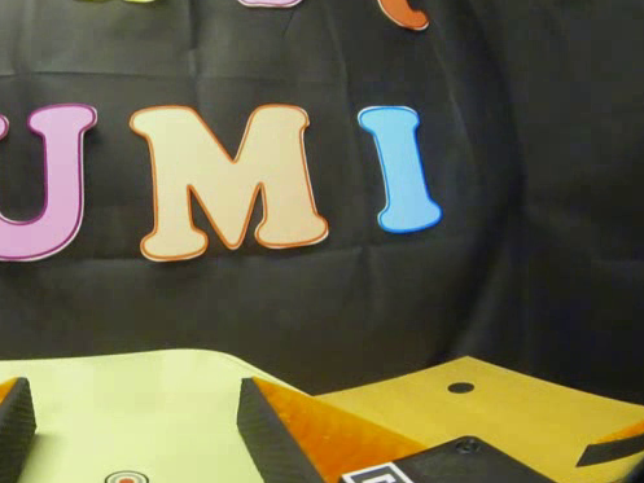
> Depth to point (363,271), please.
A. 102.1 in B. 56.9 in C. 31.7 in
C. 31.7 in
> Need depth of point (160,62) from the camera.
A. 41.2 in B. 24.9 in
B. 24.9 in
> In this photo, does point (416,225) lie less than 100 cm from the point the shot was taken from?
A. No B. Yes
B. Yes
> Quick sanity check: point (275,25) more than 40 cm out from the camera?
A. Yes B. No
A. Yes
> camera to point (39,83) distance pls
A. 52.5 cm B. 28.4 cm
A. 52.5 cm
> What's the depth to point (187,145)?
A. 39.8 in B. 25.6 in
B. 25.6 in
